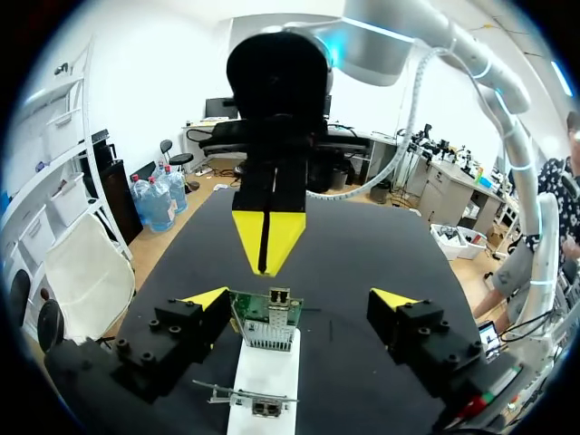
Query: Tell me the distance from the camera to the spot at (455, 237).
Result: 1.43 meters
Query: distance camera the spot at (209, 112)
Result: 2.50 meters
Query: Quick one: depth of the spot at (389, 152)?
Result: 2.36 meters
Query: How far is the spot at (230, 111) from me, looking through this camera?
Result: 2.49 meters
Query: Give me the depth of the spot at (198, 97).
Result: 2.16 meters
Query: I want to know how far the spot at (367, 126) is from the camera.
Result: 2.41 meters
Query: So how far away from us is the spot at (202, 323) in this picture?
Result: 0.07 meters
